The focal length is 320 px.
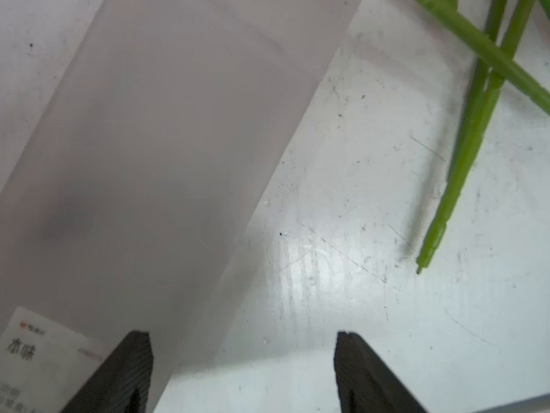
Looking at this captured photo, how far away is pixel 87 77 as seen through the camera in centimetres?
10.4

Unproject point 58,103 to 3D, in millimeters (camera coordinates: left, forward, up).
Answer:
(78, 103, 35)

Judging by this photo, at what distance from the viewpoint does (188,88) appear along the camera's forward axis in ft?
0.376

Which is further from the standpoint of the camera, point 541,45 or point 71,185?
point 541,45

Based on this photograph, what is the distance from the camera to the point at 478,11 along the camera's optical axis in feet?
0.470

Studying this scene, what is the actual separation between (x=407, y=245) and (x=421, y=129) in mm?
48

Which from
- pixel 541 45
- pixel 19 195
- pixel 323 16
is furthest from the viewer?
pixel 541 45

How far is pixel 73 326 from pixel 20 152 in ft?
0.208

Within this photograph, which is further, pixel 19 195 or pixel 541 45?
pixel 541 45

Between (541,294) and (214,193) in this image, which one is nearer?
(214,193)

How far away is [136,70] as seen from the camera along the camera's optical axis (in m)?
0.109

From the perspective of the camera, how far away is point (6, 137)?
0.100 m

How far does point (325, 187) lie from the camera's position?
5.36 inches

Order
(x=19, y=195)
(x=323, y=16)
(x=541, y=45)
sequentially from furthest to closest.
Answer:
(x=541, y=45)
(x=323, y=16)
(x=19, y=195)

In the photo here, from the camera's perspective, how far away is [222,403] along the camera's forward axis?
13.7cm

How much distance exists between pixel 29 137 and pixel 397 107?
146mm

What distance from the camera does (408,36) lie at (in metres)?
0.136

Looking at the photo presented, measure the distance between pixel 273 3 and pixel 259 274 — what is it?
10.2 centimetres

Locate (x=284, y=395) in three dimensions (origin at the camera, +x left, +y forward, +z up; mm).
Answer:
(-3, 145, -74)

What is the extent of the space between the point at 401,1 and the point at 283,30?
2.13 inches

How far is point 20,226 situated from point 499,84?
0.641ft

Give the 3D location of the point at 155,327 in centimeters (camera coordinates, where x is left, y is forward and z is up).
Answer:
(4.7, 12.5, -4.4)

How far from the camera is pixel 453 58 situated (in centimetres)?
14.4
